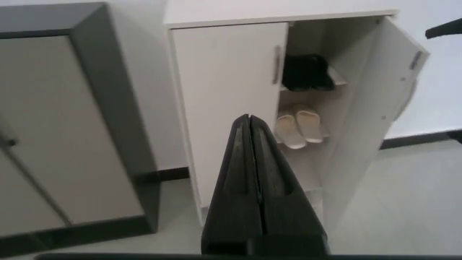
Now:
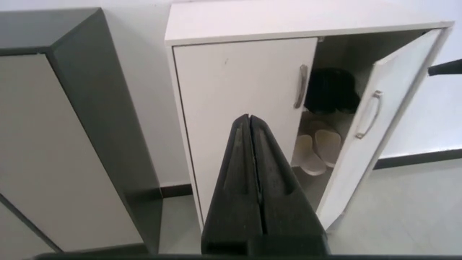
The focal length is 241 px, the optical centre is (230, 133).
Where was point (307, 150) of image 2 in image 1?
[289, 128]
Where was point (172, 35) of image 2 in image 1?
[171, 19]
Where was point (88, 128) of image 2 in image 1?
[100, 101]
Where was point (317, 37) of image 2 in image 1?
[288, 22]
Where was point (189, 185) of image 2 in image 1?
[186, 168]
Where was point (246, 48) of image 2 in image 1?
[230, 30]
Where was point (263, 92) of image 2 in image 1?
[247, 69]
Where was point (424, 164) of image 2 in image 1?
[399, 146]
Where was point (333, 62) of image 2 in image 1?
[310, 50]
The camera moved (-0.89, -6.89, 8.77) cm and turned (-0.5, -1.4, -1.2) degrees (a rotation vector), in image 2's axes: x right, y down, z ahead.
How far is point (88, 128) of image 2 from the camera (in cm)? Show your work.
In image 1: (100, 101)
Lens distortion: small
Corrected for the turn = (100, 101) rotated by (0.5, 1.4, 1.2) degrees = (108, 97)
Parallax in y = 97 - 128 = -31 px
Pixels from centre = 97 - 133 = -36 px
Depth = (focal length · move down - pixels from centre · move ahead) / parallax = (241 · (-6.89) - (-36) · 8.77) / (-31) = (-1660.49 - (-315.72)) / (-31) = -1344.77 / (-31) = 43.4 cm
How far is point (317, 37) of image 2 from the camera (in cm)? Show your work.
In image 1: (288, 22)
Lens distortion: small
Corrected for the turn = (288, 22) rotated by (0.5, 1.4, 1.2) degrees = (297, 20)
Parallax in x = 297 - 317 = -20 px
Pixels from centre = 297 - 230 = 67 px
Depth = (focal length · move right - pixels from centre · move ahead) / parallax = (241 · (-0.89) - 67 · 8.77) / (-20) = (-214.49 - 587.59) / (-20) = -802.08 / (-20) = 40.1 cm
